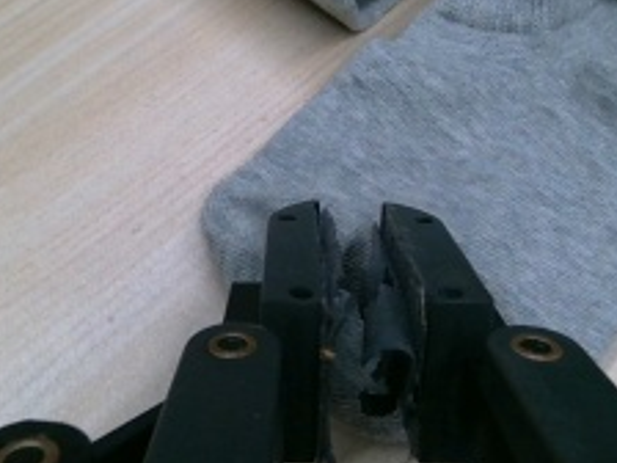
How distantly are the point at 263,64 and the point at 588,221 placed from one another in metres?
0.081

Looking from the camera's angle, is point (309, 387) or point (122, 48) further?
point (122, 48)

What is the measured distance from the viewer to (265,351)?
0.216 ft

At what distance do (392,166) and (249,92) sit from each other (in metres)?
0.043

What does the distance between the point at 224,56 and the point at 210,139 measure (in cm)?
2.5

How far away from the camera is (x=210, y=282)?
0.116 m

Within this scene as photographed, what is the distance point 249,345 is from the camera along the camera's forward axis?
6.7cm

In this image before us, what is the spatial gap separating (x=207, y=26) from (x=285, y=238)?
0.084 metres

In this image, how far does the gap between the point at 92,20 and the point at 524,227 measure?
115 mm

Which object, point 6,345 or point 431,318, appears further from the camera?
point 6,345

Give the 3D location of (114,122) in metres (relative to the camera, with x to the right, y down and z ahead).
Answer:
(-0.044, -0.025, 0.135)

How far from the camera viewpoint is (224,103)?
0.139 meters

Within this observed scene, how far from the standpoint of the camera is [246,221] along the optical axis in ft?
0.369

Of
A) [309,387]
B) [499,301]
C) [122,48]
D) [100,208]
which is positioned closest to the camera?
[309,387]

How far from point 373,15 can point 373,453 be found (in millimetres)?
104

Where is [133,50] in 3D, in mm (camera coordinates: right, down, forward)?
(-43, -44, 145)

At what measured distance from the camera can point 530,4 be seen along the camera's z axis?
5.93 inches

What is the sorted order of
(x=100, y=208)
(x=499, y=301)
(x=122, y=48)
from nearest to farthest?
1. (x=499, y=301)
2. (x=100, y=208)
3. (x=122, y=48)

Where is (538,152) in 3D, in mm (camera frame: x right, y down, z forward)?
(47, -16, 123)

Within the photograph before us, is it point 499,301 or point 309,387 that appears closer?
point 309,387

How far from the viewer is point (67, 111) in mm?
136

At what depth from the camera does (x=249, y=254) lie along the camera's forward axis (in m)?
0.111

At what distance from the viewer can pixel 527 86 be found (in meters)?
0.134
